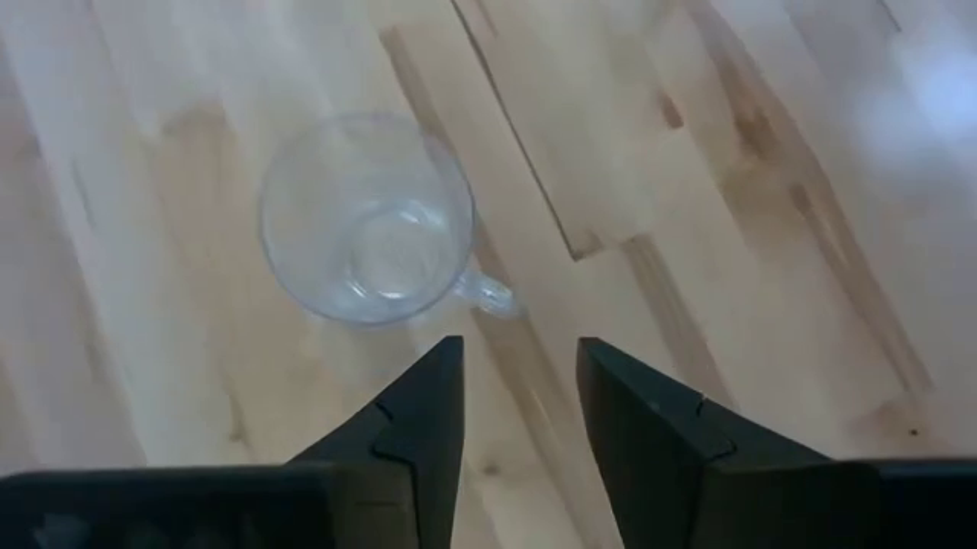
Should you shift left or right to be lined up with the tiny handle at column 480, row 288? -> left
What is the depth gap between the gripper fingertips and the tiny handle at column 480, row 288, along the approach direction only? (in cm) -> 13.4 centimetres
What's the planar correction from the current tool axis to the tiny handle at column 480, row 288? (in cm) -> 1.4 centimetres to the left, 3.8 centimetres down
